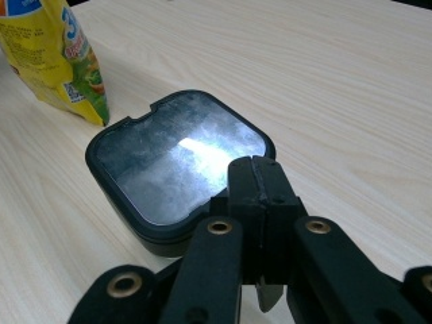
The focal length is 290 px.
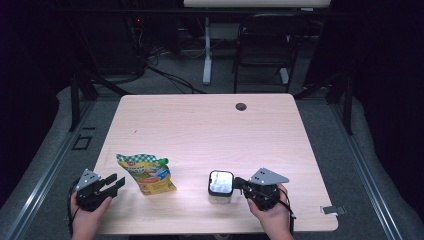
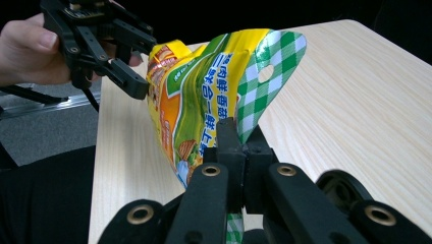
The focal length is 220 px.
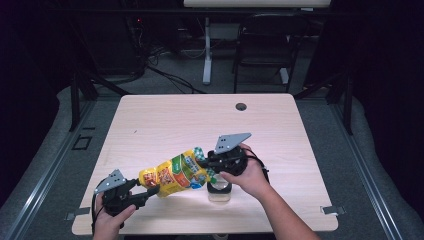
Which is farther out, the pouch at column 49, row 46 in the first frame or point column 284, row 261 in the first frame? the pouch at column 49, row 46 in the first frame
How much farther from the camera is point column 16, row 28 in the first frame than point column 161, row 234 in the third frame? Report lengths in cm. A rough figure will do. 16 cm
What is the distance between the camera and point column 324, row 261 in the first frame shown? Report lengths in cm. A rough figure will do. 6 cm
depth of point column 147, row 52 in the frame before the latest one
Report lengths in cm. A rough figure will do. 25 cm
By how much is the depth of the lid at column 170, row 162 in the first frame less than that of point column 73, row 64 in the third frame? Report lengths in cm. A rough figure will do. 6 cm
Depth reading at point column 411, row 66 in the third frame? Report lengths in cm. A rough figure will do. 41 cm
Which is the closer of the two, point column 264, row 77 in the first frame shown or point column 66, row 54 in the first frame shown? point column 66, row 54 in the first frame shown
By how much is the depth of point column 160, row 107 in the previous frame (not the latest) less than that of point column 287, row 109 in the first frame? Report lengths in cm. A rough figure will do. 11 cm
